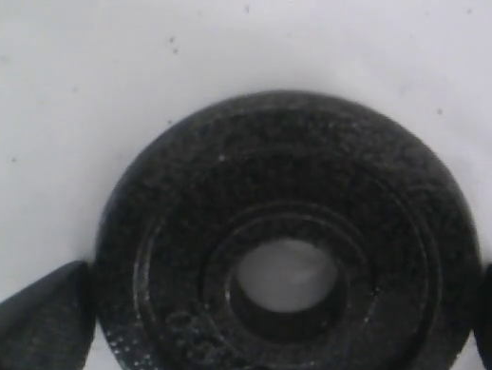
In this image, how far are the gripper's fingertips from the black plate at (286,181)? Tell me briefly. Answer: 34 millimeters, roughly.
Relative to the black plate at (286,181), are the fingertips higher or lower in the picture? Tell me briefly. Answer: In the picture, the fingertips appear lower than the black plate at (286,181).
